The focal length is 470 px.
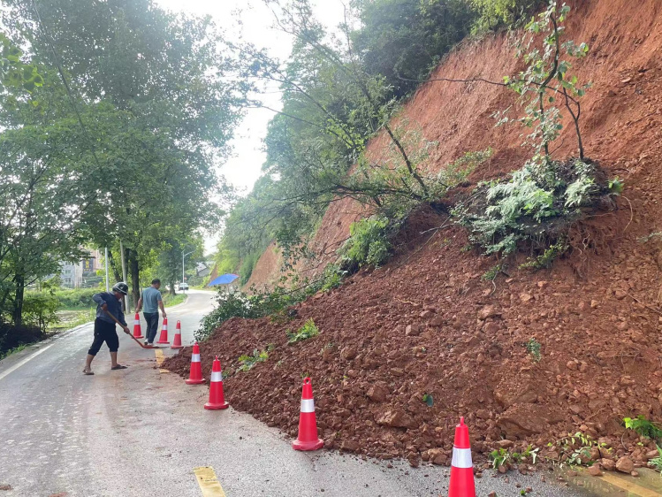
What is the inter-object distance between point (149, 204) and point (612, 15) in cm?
1219

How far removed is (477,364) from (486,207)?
3.29 m

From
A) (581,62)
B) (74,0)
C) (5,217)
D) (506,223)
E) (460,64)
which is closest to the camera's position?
(506,223)

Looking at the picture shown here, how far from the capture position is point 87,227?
39.1 ft

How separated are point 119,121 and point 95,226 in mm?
3220

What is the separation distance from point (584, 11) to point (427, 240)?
6.52 m

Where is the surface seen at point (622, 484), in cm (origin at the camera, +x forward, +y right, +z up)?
(318, 206, -167)

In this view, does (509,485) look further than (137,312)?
No

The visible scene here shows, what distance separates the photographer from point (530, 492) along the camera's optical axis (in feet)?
10.4

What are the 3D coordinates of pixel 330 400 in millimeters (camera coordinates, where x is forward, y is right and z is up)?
(4813, 0, -1551)

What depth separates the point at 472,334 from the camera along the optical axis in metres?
5.15

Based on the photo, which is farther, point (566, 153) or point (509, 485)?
point (566, 153)

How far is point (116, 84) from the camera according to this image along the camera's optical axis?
1699 centimetres

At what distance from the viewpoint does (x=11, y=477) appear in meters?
3.80

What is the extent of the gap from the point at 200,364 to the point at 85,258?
6971mm

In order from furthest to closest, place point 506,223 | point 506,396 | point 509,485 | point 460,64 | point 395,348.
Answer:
1. point 460,64
2. point 506,223
3. point 395,348
4. point 506,396
5. point 509,485

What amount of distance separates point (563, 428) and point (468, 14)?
43.1ft

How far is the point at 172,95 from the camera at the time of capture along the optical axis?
59.0ft

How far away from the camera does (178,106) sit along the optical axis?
16.7 meters

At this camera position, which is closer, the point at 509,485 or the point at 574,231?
the point at 509,485

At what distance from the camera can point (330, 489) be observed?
11.1 feet

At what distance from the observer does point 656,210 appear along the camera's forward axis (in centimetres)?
558

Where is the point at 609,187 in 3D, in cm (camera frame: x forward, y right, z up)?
(599, 370, 82)
